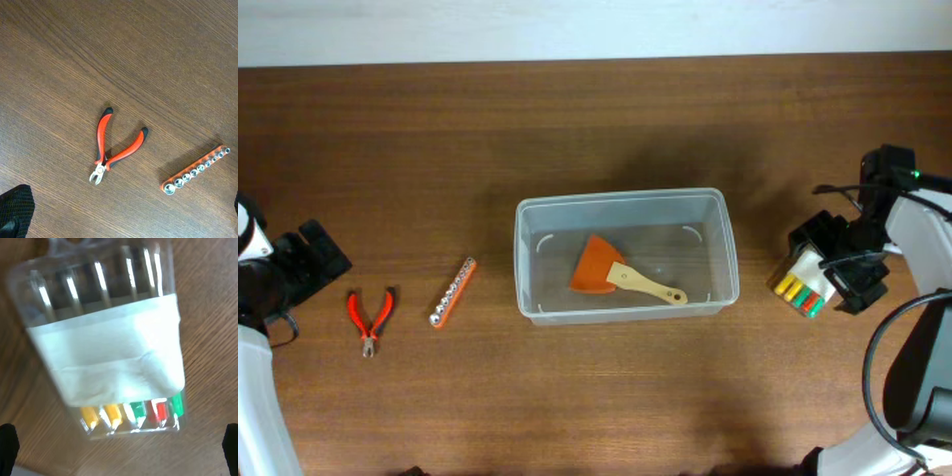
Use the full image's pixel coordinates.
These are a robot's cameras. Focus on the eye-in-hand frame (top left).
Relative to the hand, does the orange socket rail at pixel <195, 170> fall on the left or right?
Hmm, right.

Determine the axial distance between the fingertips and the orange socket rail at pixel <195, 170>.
18.8 cm in the pointing direction.

